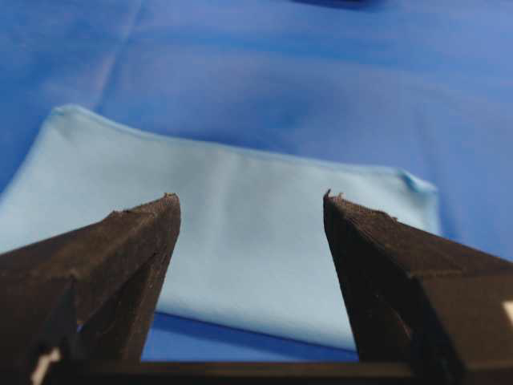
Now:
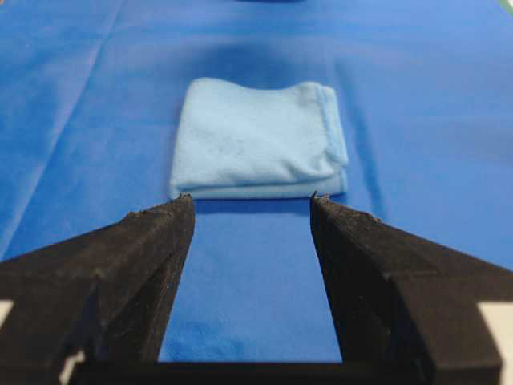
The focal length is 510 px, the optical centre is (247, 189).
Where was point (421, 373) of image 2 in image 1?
on the gripper
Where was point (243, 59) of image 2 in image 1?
[294, 99]
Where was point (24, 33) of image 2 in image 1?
[23, 28]
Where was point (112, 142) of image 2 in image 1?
hidden
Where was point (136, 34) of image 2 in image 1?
[162, 43]
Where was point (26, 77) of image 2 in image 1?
[16, 99]
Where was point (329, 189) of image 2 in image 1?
hidden
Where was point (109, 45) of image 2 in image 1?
[126, 58]
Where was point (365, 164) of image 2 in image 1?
hidden
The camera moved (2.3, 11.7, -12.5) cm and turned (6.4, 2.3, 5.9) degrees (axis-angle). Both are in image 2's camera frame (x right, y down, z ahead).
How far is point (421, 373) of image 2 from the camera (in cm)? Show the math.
Same point in image 1: it moves with the camera, so can't triangulate
Estimated depth ≈ 8.3 cm
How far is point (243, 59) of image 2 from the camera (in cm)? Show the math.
Same point in image 1: (294, 99)
Lens distortion: small
Corrected for the turn = (294, 99) rotated by (-6.4, -2.3, -5.9) degrees = (267, 154)
Disparity in y = 154 - 59 = 95 px
Pixels from centre = 154 - 189 = -35 px
Depth = (focal length · move down - pixels from centre · move ahead) / disparity = (510 · 11.7 - (-35) · (-12.5)) / 95 = (5967 - 437.5) / 95 = 5529.5 / 95 = 58.2 cm
